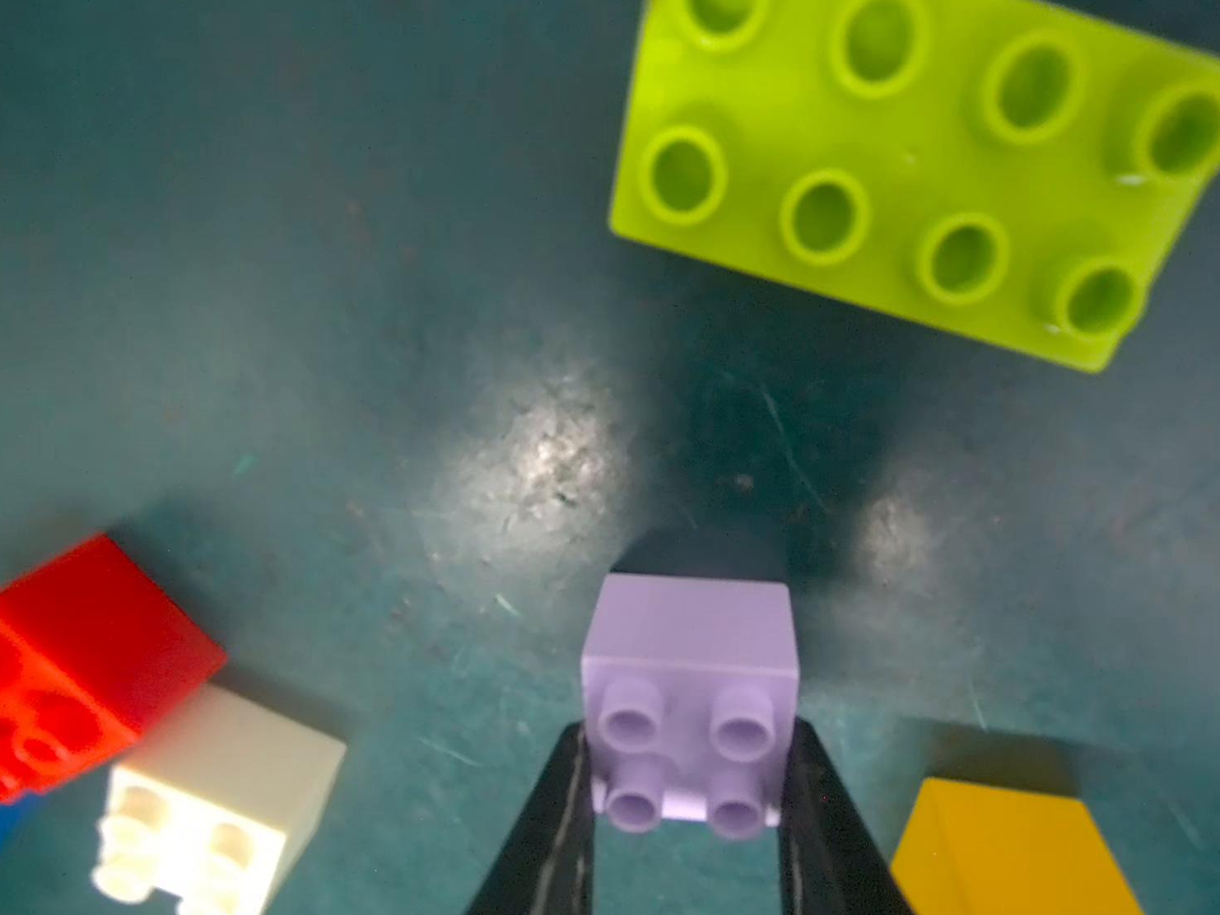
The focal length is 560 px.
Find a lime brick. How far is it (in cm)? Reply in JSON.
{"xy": [900, 137], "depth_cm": 6.2}
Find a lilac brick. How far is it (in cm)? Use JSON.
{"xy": [691, 649], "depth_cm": 8.3}
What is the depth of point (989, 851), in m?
0.101
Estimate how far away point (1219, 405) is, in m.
0.080
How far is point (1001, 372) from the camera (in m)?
0.081
